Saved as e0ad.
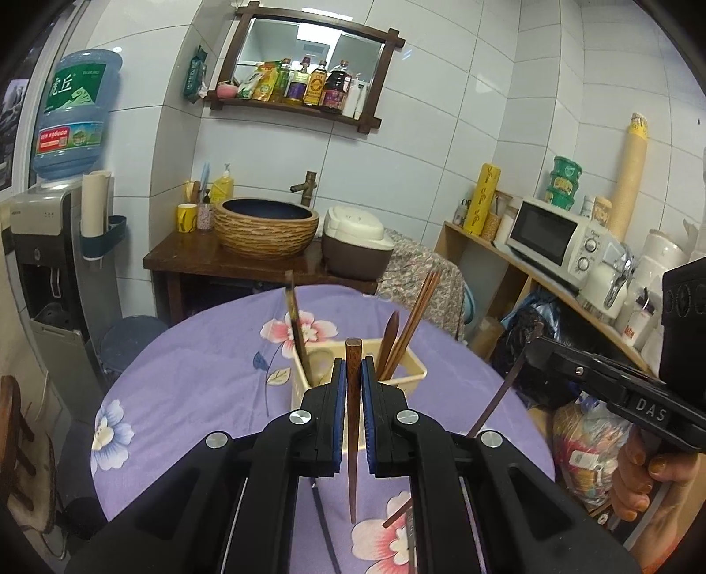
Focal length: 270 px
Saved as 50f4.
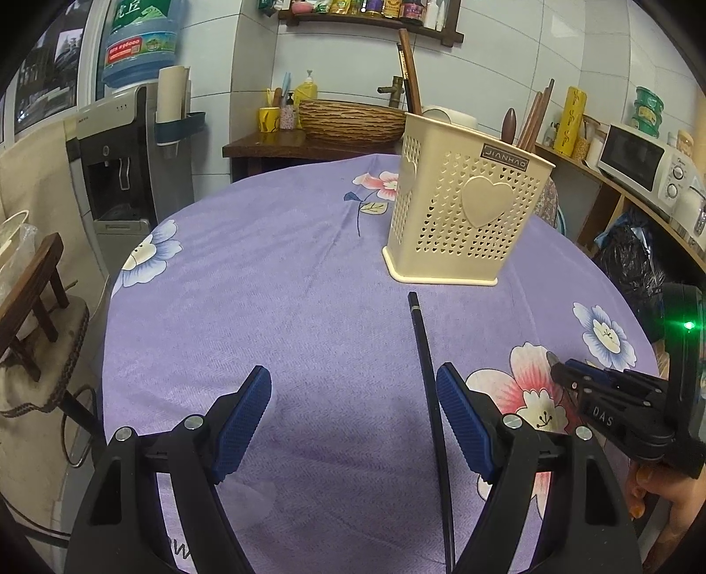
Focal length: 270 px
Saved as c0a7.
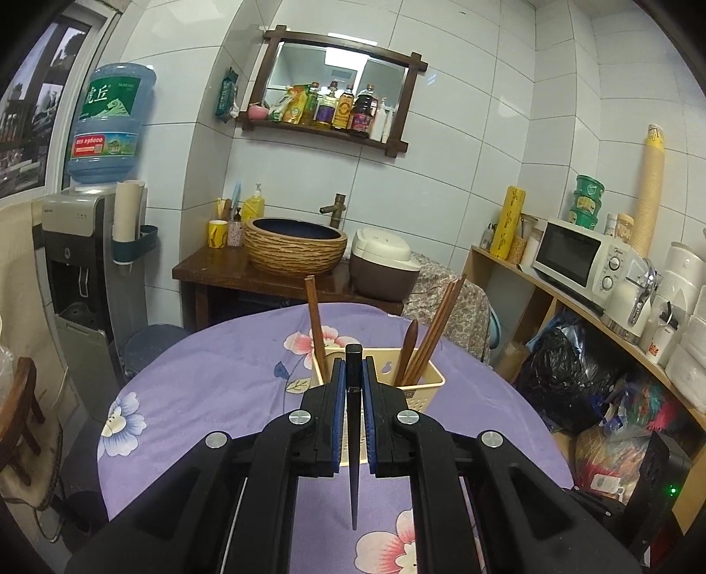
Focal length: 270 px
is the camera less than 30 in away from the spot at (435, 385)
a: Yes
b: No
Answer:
a: Yes
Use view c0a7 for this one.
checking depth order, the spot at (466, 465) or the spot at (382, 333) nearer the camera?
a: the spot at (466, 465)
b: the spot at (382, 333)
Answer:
a: the spot at (466, 465)
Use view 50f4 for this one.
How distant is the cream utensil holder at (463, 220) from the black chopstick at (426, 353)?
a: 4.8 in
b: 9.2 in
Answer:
a: 4.8 in
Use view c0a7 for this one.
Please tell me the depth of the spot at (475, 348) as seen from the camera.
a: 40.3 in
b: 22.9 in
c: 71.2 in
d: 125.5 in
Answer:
a: 40.3 in
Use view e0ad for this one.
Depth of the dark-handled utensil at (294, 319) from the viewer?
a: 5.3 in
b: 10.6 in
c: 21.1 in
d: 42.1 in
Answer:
b: 10.6 in
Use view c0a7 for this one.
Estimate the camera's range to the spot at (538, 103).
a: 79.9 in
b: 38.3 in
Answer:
b: 38.3 in
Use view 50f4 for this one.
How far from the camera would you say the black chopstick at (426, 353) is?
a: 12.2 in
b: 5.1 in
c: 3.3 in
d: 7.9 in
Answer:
d: 7.9 in
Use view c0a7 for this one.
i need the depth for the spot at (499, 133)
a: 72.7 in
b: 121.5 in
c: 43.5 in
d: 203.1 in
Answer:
c: 43.5 in
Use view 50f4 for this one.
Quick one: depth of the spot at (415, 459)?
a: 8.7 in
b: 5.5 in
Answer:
b: 5.5 in
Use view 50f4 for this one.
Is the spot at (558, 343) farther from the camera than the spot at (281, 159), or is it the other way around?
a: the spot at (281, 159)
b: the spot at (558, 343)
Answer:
a: the spot at (281, 159)
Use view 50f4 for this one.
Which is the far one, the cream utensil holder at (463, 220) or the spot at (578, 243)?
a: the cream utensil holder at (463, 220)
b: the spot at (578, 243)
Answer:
b: the spot at (578, 243)
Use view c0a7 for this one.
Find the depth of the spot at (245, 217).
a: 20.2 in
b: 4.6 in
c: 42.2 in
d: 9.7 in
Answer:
c: 42.2 in
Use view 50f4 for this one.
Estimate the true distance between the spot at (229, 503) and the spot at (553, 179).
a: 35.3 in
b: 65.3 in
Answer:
b: 65.3 in
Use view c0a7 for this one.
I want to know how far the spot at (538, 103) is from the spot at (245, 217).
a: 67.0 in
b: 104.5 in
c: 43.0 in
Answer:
a: 67.0 in
